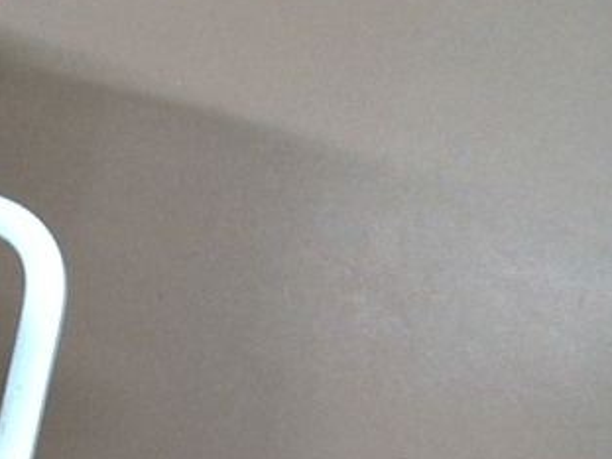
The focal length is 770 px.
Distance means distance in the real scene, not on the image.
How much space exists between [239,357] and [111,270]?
0.060 metres

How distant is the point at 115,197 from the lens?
0.292m

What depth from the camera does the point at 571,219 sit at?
1.051 ft

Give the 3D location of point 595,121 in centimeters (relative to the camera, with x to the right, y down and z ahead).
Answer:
(11.5, -4.2, 32.7)

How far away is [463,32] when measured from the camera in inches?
12.71

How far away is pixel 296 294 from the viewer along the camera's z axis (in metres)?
0.299

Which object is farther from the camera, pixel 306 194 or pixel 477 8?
pixel 477 8

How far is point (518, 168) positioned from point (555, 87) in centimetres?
3.6

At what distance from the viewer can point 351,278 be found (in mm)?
303

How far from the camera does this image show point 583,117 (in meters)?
0.327

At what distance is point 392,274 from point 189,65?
11.3 centimetres

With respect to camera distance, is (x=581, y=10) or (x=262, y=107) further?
(x=581, y=10)

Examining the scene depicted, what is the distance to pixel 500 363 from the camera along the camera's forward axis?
0.308 m

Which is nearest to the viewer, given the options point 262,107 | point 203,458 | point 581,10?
point 203,458

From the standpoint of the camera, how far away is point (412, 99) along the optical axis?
0.316 meters

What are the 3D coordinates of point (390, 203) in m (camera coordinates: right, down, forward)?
(0.033, -0.009, 0.309)

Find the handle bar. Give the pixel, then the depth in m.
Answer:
(26, 418), 0.135 m

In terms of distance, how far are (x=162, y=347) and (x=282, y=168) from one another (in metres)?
0.084
